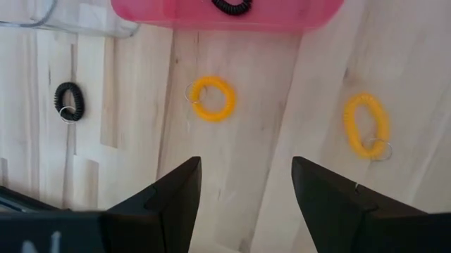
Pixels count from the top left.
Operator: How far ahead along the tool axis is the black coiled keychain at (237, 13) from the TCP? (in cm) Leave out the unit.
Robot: 15.7
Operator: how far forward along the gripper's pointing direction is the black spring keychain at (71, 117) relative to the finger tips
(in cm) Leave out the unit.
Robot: 20.1
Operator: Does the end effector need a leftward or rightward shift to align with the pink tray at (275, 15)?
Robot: right
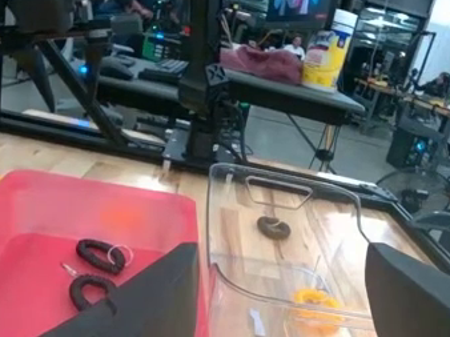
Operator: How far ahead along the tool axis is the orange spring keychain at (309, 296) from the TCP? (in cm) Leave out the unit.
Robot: 29.1
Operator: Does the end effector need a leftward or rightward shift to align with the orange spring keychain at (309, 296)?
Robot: right
